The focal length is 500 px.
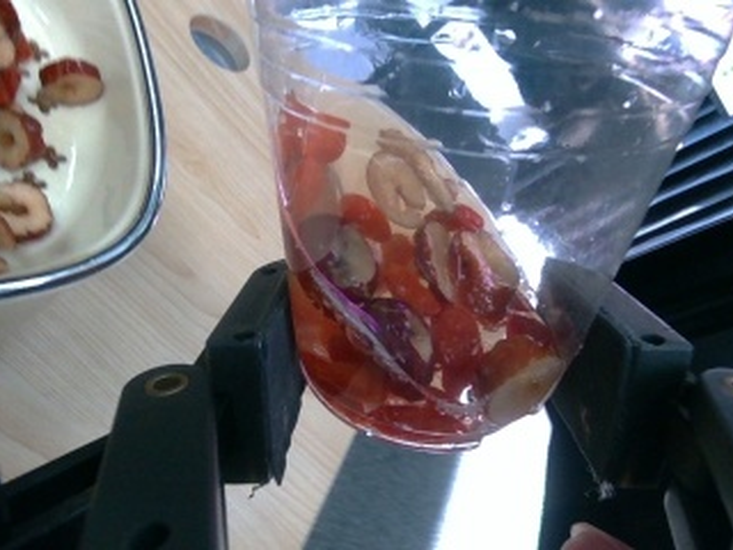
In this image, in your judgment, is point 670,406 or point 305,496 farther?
point 305,496

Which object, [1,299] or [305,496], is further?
[305,496]

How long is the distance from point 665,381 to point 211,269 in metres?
0.256

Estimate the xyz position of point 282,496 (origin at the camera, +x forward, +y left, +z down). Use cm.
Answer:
(26.5, 4.4, 11.8)

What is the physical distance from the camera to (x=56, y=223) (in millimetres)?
133

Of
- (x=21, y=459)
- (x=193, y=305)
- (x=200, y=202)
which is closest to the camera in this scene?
(x=21, y=459)

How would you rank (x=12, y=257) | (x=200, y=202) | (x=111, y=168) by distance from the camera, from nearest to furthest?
(x=12, y=257) → (x=111, y=168) → (x=200, y=202)

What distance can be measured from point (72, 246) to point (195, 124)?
0.221 m

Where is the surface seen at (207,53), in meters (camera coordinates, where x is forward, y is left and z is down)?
(0.357, 0.114, -0.159)

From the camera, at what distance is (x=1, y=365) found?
0.201 meters

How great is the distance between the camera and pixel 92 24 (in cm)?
15.1

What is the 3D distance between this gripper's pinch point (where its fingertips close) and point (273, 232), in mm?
236

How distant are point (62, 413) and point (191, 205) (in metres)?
0.134

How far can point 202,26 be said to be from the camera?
1.197 feet

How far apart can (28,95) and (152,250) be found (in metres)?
0.132

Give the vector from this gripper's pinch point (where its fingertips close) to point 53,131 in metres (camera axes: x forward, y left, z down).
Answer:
(0.033, 0.101, -0.048)

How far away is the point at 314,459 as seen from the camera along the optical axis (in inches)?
11.30

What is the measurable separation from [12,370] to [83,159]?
110 millimetres

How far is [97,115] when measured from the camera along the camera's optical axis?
0.151 m

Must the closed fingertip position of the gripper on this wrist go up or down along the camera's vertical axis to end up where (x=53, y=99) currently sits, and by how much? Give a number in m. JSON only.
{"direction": "up", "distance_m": 0.057}

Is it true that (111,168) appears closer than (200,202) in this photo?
Yes

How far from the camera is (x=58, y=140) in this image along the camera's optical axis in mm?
145

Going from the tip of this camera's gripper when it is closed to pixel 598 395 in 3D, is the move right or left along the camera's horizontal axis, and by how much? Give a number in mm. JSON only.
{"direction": "right", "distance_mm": 27}

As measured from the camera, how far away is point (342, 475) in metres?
0.296

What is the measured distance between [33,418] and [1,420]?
1.1 centimetres

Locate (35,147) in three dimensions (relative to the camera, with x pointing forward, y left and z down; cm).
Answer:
(12.9, 8.5, -3.3)

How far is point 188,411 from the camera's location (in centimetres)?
6.3
